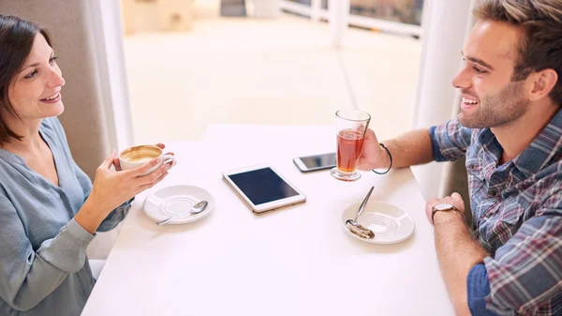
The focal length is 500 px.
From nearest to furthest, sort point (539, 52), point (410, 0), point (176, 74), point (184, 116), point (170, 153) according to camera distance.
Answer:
point (539, 52) < point (170, 153) < point (184, 116) < point (176, 74) < point (410, 0)

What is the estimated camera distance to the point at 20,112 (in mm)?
1188

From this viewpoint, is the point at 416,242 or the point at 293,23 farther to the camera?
the point at 293,23

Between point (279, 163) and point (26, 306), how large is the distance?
0.73m

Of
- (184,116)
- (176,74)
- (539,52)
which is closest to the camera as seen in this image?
(539,52)

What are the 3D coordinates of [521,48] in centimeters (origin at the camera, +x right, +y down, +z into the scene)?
(50, -23, 103)

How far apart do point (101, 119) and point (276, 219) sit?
1.03m

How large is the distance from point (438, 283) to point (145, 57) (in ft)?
14.1

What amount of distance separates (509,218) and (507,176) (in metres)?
0.11

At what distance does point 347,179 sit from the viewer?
1.38 metres

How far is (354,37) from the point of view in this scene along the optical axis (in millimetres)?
5688

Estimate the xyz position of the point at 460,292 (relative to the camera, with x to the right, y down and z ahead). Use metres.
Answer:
(0.34, 0.25, 0.93)

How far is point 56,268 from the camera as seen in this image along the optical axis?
107cm

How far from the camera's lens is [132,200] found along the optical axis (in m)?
1.33

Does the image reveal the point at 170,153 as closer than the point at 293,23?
Yes

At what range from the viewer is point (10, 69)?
3.71 feet

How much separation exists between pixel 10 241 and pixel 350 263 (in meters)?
0.71

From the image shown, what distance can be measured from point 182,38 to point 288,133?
13.8 ft

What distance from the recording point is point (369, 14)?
5.86m

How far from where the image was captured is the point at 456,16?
1788 millimetres

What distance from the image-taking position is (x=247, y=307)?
917mm

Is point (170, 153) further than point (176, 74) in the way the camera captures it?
No

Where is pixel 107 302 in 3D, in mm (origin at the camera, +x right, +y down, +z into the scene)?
(-322, 267, 921)
